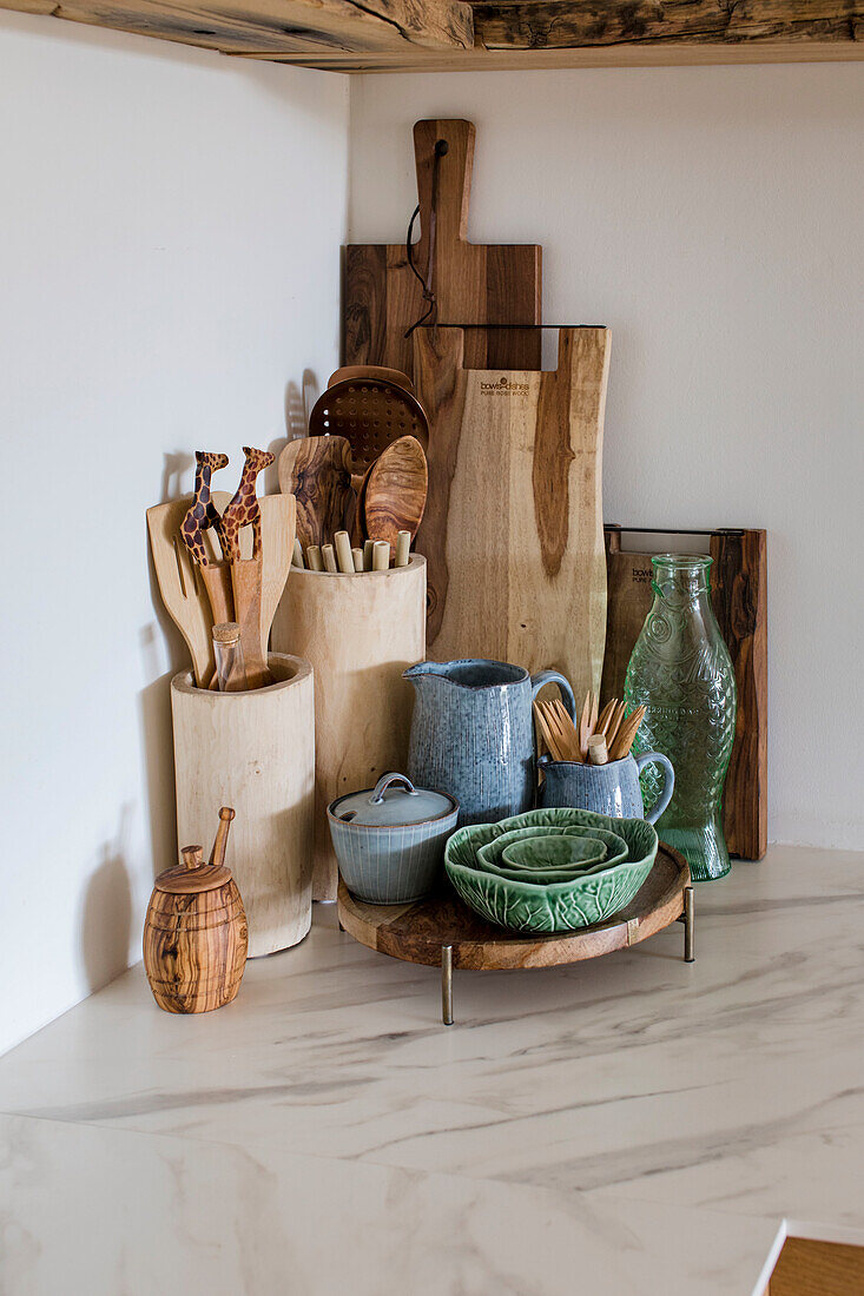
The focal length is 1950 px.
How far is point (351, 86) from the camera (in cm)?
185.4
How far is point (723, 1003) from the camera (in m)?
1.545
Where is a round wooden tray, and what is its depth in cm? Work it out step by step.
Location: (502, 949)
Endpoints: (355, 938), (692, 912)
Size in pixels = √((692 - 355)² + (938 - 912)²) = 338 px
Actual size ≈ 26.7 cm
Distance = focal length · actual size / size in pixels = 1950 · 26.7 / 338 = 154.0 cm
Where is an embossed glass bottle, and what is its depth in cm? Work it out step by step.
Location: (686, 707)
Endpoints: (673, 554), (699, 880)
Size in pixels = √((699 - 673)² + (880 - 554)²) = 327 px
Actual size ≈ 29.6 cm
Distance = focal length · actual size / size in pixels = 1950 · 29.6 / 327 = 176.5 cm
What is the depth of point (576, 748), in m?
1.671
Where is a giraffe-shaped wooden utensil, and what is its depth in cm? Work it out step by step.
Location: (248, 568)
Endpoints: (245, 445), (250, 687)
Size in pixels = √((250 - 245)² + (687 - 445)²) = 242 px
Actual size ≈ 20.1 cm
Distance = focal length · actual size / size in pixels = 1950 · 20.1 / 242 = 162.0 cm
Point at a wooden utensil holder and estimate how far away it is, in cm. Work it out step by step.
Location: (355, 679)
Endpoints: (331, 899), (364, 573)
Size in pixels = √((364 - 331)² + (899 - 573)²) = 328 px
Actual size ≈ 28.5 cm
Distance = focal length · actual size / size in pixels = 1950 · 28.5 / 328 = 169.4 cm
